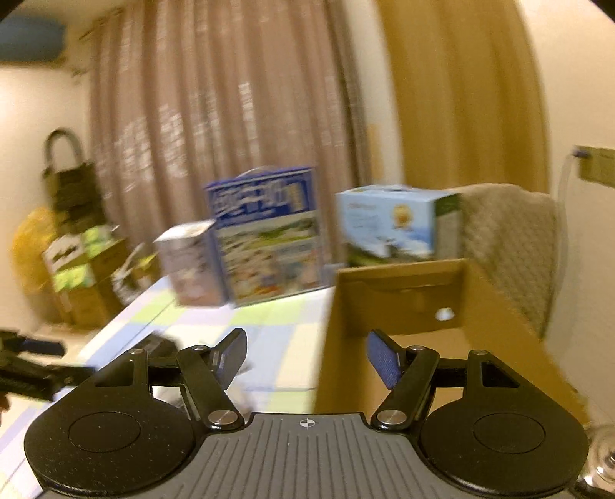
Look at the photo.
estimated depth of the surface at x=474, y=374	7.0 cm
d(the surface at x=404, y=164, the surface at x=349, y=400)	58.2 cm
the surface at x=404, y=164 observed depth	67.9 cm
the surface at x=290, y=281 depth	64.6 cm
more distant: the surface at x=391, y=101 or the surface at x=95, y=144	the surface at x=95, y=144
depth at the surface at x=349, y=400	35.2 cm
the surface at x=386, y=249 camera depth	61.9 cm
